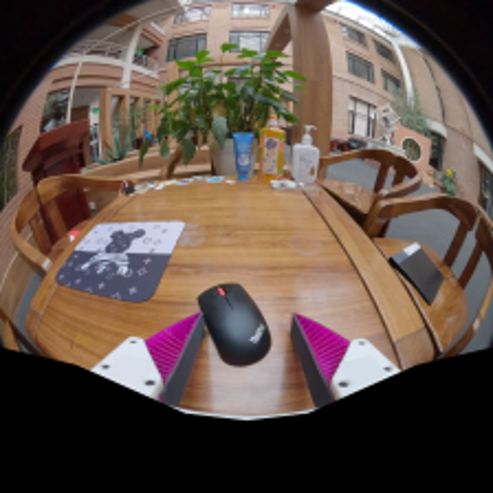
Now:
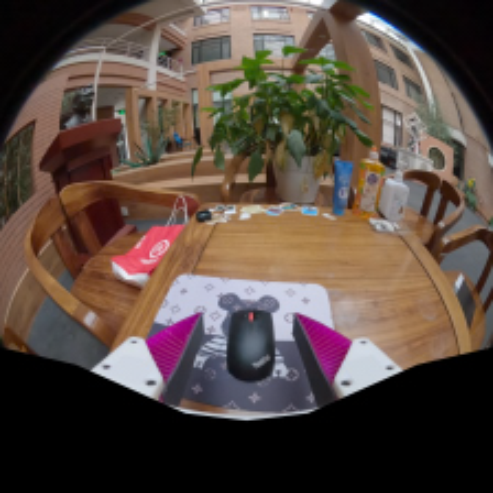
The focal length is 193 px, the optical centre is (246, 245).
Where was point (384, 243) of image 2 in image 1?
[275, 196]
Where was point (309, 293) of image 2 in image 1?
[170, 227]
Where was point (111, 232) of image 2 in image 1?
[78, 223]
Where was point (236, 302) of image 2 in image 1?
[120, 234]
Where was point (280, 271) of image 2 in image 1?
[160, 216]
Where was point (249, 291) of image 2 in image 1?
[131, 228]
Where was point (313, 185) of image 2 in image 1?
hidden
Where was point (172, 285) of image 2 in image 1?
[92, 230]
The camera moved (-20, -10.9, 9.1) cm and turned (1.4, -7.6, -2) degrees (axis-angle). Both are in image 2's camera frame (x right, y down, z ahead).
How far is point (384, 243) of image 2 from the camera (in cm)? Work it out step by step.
Same point in image 1: (275, 196)
Lens distortion: too large to triangulate
Depth by eye ≈ 39.7 cm
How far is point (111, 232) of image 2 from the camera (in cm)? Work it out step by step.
Same point in image 1: (78, 223)
Lens distortion: too large to triangulate
Depth by eye ≈ 130.6 cm
